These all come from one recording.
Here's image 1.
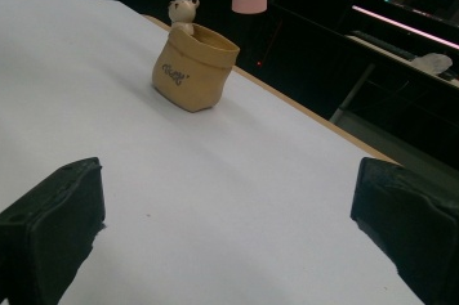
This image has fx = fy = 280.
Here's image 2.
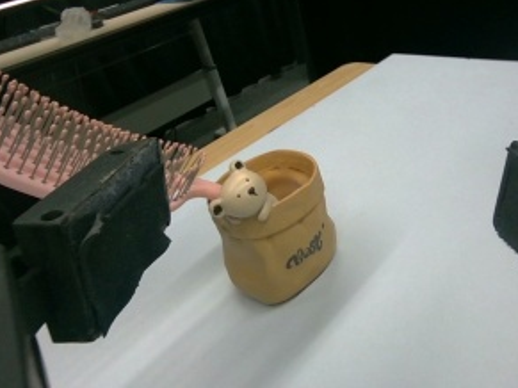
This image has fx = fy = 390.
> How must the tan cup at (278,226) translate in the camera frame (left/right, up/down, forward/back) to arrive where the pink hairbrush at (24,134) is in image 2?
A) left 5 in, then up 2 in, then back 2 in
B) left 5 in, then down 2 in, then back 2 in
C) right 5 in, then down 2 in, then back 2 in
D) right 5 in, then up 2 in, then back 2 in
A) left 5 in, then up 2 in, then back 2 in
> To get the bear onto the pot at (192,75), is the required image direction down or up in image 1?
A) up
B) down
B) down
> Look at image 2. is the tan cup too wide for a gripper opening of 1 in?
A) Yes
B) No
A) Yes
